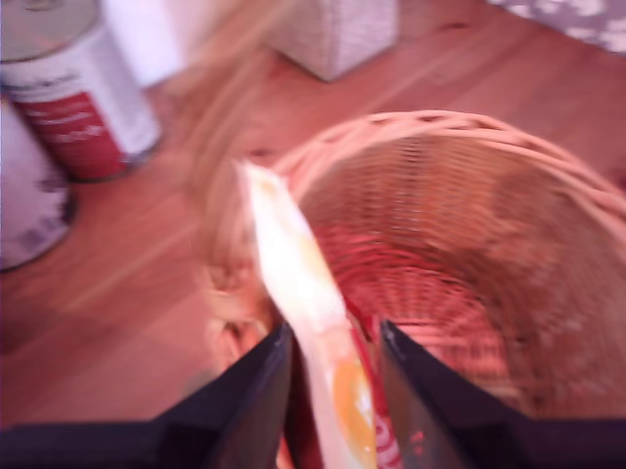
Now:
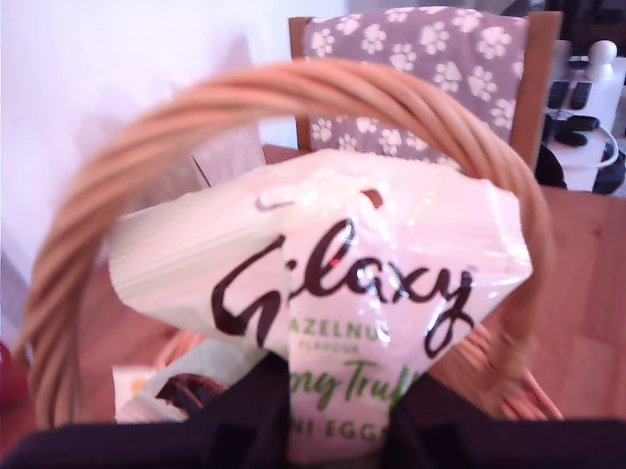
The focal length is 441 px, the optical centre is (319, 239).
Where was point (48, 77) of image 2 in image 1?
out of view
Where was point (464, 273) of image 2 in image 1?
out of view
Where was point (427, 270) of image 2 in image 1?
out of view
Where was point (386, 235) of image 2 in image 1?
out of view
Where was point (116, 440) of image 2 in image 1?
on the gripper
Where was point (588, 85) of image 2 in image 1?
out of view
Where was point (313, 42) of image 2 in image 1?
out of view
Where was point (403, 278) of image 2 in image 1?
out of view
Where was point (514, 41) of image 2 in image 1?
out of view
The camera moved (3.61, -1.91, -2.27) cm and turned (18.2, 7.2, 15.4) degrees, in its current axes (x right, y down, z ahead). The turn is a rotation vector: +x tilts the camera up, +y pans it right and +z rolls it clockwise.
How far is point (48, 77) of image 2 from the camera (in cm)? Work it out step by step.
Match in image 1: out of view, so can't triangulate
Estimated depth ≈ 40.9 cm
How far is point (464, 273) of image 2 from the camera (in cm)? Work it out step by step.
Match in image 1: out of view, so can't triangulate
Estimated depth ≈ 9.1 cm
